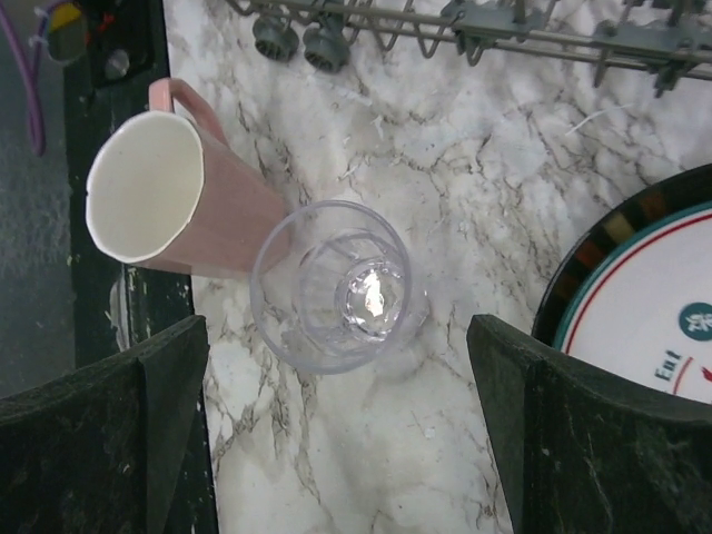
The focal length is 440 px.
> Estimate depth: the spot at (x=461, y=180). Use centimetres.
Looking through the camera, the spot at (x=461, y=180) is about 28.5 centimeters away.
> Can you tell if the spot at (x=37, y=450) is more than 20 centimeters away from the camera? Write 1 for yes and 0 for no.
0
> Looking at this photo, what's the depth of the spot at (x=690, y=132) in centimetres?
From the viewpoint of this photo, the spot at (x=690, y=132) is 24.4 centimeters away.
> Depth comparison between the spot at (x=464, y=246) and the spot at (x=597, y=421): which is farther?
When the spot at (x=464, y=246) and the spot at (x=597, y=421) are compared by camera distance, the farther is the spot at (x=464, y=246).
